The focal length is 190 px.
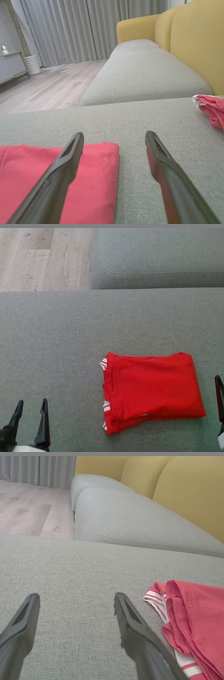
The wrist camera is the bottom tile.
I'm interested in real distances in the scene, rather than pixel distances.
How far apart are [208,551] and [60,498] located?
235.8 centimetres

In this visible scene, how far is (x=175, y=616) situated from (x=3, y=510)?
6.451ft

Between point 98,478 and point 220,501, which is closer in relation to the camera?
point 220,501

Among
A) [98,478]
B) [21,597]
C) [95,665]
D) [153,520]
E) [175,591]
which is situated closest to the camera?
[95,665]

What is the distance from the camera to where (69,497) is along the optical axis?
280.7cm

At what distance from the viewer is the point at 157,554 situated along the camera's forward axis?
18.69 inches

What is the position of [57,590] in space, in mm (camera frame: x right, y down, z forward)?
(-79, 32, 267)

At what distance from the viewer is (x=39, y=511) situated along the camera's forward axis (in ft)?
6.250

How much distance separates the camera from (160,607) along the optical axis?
279 millimetres

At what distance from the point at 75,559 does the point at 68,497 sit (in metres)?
2.698

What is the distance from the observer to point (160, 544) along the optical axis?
0.709 metres

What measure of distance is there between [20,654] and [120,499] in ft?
3.861

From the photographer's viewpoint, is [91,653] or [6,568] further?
[6,568]

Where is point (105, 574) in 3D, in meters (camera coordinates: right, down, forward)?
(-0.012, 0.012, 0.333)

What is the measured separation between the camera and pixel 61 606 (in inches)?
9.52

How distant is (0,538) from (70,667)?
34.0cm

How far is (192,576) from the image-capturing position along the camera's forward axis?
15.58 inches

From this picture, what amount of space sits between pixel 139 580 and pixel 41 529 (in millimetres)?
1369

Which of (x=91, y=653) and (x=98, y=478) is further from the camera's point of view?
(x=98, y=478)

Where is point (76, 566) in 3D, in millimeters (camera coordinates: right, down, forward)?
(-64, -4, 338)

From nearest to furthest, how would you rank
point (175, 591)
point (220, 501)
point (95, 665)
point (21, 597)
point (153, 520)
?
point (95, 665), point (21, 597), point (175, 591), point (153, 520), point (220, 501)

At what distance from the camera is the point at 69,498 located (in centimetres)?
275.4

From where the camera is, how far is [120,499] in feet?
3.814
